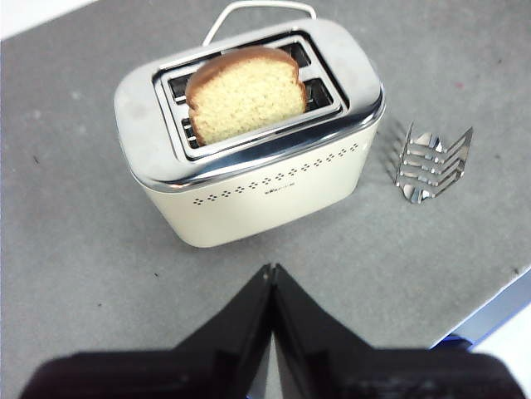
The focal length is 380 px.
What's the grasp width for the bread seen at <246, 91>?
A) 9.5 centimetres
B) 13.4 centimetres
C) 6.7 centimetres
C)
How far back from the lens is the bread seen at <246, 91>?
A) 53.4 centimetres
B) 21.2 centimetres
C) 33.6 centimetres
C)
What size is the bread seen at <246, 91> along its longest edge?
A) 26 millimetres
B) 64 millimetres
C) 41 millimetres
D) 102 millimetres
D)
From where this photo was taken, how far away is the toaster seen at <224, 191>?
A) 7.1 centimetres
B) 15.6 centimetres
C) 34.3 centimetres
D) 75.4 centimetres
C)
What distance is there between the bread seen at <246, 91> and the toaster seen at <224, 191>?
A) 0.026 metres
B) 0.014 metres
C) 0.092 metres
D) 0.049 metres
C)
